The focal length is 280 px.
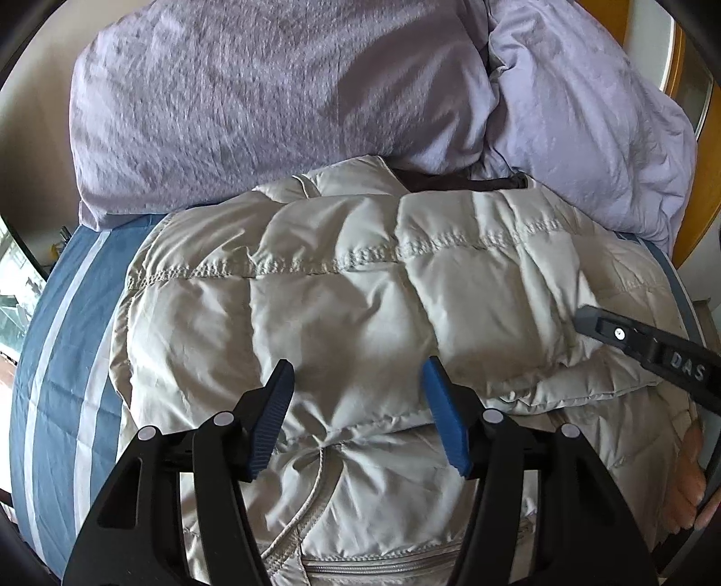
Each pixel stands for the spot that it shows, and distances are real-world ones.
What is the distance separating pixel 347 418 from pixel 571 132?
0.381 m

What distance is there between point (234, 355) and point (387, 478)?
3.89 inches

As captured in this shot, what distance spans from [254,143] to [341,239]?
0.553 ft

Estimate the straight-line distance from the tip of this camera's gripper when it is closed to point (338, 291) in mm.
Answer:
43

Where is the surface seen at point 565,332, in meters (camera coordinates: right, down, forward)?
(0.122, 0.023, 0.133)

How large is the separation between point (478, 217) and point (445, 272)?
0.180ft

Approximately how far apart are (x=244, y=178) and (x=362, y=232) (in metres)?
0.184

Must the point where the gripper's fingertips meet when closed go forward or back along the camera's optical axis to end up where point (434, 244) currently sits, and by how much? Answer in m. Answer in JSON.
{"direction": "forward", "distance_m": 0.030}

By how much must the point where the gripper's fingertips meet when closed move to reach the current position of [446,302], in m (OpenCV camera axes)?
(0.044, -0.030, 0.010)

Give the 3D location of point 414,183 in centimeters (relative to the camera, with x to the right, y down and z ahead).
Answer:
(5.6, -11.8, 27.6)

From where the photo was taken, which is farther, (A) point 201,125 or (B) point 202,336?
(A) point 201,125

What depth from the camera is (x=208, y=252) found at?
0.162 meters

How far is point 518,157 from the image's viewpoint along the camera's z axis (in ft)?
0.915

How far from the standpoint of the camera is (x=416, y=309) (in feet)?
0.463

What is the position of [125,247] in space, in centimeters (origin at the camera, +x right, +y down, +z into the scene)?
(-29.6, -5.9, 25.1)

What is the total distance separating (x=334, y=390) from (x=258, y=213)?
134 mm

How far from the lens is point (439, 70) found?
0.223m

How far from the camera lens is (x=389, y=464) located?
118mm

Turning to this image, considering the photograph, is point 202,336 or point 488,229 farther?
point 488,229

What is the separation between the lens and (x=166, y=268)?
156 millimetres

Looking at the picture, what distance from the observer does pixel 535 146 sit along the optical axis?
25.9 centimetres

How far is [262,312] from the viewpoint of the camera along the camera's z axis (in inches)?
5.62

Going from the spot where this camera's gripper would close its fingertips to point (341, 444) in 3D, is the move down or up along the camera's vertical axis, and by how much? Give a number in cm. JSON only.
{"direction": "down", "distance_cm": 4.2}

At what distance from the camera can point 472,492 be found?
0.103 m

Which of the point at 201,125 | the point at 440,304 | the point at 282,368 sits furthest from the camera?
the point at 201,125

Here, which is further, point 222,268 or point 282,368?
point 222,268

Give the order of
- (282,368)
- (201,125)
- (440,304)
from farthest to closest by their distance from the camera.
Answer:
1. (201,125)
2. (440,304)
3. (282,368)
